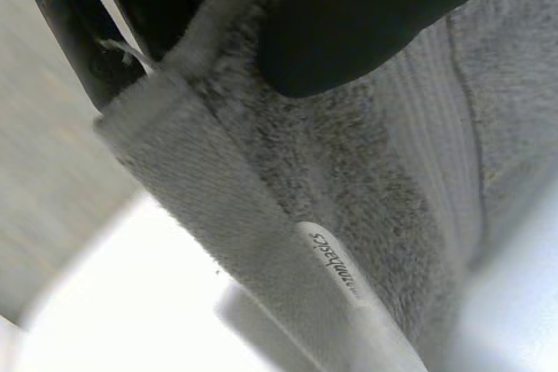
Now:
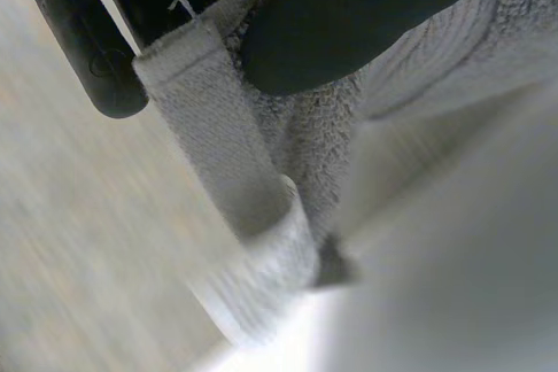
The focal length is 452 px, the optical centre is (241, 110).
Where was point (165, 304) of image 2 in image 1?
[63, 194]
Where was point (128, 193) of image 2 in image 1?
[12, 112]
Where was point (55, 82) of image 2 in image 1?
out of view
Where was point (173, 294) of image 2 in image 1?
[68, 185]
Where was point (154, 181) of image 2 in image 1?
[34, 99]
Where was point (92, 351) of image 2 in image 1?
[9, 239]
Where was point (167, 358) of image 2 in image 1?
[72, 232]
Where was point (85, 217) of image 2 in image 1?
out of view
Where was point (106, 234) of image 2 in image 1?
[0, 149]
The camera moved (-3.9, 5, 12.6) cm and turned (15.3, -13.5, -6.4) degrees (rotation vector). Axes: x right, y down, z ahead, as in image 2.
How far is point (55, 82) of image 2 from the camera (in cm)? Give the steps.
Same point in image 1: out of view, so can't triangulate
Estimated depth ≈ 54.3 cm
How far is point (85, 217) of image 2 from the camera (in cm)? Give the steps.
Same point in image 1: out of view, so can't triangulate
Estimated depth ≈ 53.3 cm
